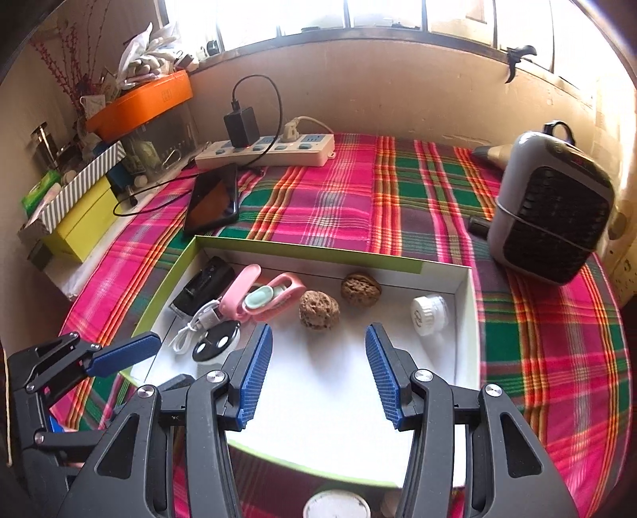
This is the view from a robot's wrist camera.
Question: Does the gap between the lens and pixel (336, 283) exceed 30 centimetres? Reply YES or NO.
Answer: NO.

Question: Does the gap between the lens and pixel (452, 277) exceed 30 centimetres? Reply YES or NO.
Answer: NO.

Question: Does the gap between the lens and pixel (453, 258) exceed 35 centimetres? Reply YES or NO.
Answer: NO.

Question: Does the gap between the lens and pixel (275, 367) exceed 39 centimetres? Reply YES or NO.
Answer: NO.

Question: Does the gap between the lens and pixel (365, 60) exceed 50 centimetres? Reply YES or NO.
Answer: NO.

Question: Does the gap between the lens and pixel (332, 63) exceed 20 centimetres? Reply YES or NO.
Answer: YES.

